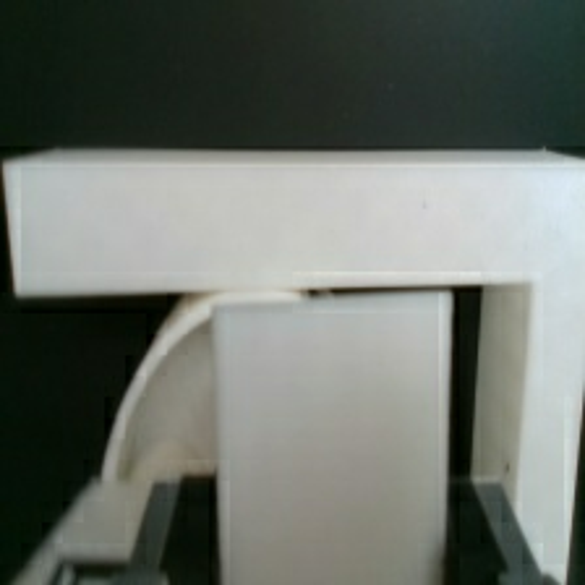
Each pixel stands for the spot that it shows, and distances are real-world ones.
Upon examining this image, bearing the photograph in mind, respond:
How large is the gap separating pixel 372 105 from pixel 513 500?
8.9 centimetres

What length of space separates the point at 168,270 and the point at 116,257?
14 mm

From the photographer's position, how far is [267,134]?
143mm

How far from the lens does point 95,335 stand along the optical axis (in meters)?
0.148

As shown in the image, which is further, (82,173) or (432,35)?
(432,35)

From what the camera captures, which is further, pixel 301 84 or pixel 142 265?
pixel 301 84

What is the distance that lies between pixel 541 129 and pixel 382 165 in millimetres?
72

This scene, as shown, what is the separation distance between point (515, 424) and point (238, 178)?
0.099 metres

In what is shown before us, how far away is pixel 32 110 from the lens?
0.449 ft

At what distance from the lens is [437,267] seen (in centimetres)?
12.3

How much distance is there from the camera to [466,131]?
14.8 cm

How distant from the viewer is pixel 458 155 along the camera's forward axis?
144mm

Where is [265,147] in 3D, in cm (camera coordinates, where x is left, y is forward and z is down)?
(1.1, 14.4, -2.8)

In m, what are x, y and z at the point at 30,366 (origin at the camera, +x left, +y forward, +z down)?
(0.096, 0.148, 0.016)

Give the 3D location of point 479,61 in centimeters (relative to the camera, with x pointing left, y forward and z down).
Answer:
(-6.4, 14.5, -4.4)

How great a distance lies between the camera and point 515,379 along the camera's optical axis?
134 mm

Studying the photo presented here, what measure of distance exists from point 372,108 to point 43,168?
0.101 m

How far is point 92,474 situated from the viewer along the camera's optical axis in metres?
0.155

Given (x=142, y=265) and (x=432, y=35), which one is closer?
(x=142, y=265)

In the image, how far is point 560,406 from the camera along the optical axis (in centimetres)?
13.2

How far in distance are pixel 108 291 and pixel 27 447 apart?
0.067m
